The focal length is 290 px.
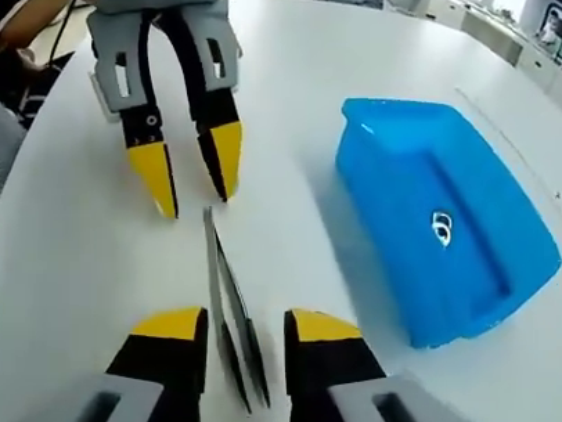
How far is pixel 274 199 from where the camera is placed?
0.20 m

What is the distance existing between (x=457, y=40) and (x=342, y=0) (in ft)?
4.91

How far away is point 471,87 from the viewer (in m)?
0.40

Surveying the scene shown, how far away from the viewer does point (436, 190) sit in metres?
0.22

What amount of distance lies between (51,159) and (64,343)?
15.5 centimetres

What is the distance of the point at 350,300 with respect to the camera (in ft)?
0.52

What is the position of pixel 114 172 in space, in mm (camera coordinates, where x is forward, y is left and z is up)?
(189, 122, 26)

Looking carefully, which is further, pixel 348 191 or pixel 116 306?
pixel 348 191

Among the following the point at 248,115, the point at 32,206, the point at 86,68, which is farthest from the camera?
the point at 86,68

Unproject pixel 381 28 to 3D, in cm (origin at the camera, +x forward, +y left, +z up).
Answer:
(51.9, -23.0, 38.4)

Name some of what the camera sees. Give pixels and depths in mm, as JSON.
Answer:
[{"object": "washers", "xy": [442, 226], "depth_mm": 191}]

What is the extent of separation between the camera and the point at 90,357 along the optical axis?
4.48 inches

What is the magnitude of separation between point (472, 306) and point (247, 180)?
0.18m

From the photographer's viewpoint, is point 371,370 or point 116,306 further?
point 116,306

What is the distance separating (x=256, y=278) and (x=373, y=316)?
0.229 ft

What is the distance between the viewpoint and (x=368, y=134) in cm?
16.7

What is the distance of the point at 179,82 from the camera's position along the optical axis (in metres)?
0.27

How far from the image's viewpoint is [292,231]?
0.598 ft
